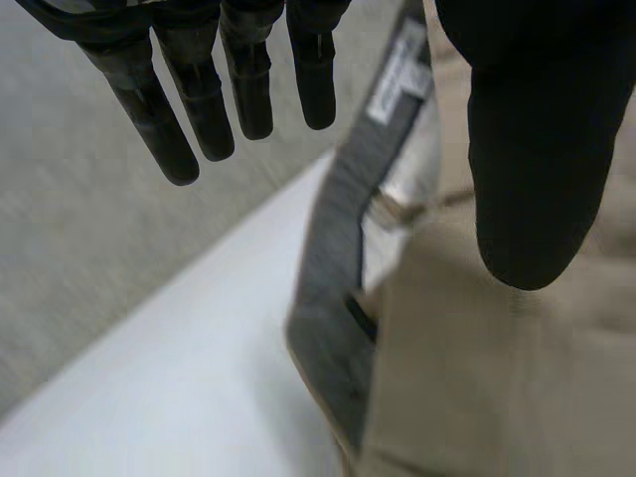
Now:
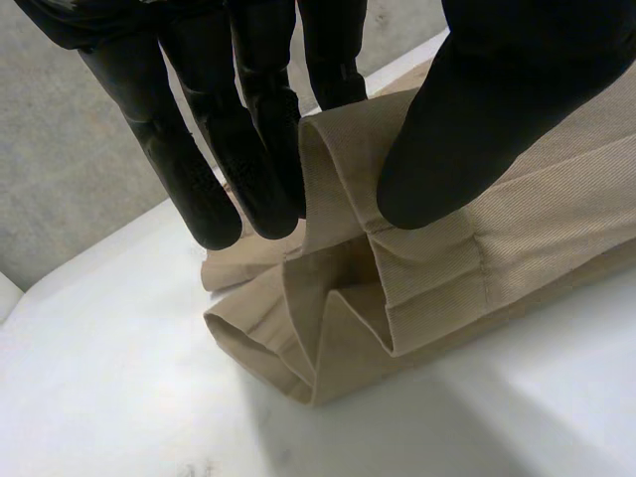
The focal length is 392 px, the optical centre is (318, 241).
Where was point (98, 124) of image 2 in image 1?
[61, 235]
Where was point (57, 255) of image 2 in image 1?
[22, 389]
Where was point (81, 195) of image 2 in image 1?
[47, 315]
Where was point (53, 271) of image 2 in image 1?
[18, 409]
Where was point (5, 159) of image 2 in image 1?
out of view
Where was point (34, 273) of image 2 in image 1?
out of view
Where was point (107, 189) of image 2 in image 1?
[77, 303]
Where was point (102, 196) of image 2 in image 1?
[72, 312]
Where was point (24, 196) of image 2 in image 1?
out of view
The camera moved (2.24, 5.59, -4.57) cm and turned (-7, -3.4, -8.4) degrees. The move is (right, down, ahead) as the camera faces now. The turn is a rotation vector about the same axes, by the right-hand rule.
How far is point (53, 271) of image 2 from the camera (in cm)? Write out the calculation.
In image 1: (18, 409)
Lens distortion: small
Corrected for the turn = (18, 409) rotated by (7, 3.4, 8.4) degrees = (47, 310)
Shift in y = 310 − 271 = 39 px
Pixels from centre = 310 − 241 = 69 px
Depth = (focal length × move down − pixels from centre × move ahead) / shift = (392 × 5.59 − 69 × (-4.57)) / 39 = (2191.28 − (-315.33)) / 39 = 2506.61 / 39 = 64.3 cm
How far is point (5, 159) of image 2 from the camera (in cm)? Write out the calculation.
In image 1: out of view, so can't triangulate
Depth by eye ≈ 57.5 cm
